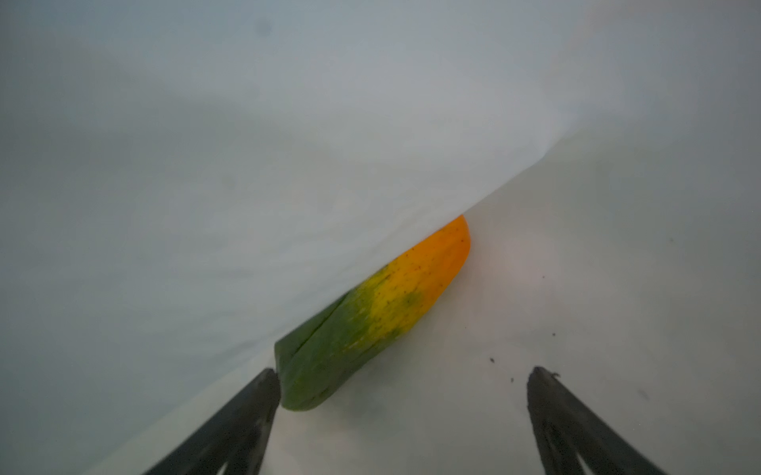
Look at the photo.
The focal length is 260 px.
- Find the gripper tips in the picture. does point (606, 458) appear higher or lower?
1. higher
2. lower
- 2.
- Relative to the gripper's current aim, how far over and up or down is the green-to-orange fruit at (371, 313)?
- 1.2 cm to the left, then 0.2 cm up
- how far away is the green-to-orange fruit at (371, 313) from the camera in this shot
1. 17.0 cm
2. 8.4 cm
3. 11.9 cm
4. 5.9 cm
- 3.
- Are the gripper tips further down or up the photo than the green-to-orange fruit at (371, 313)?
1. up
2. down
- 2.
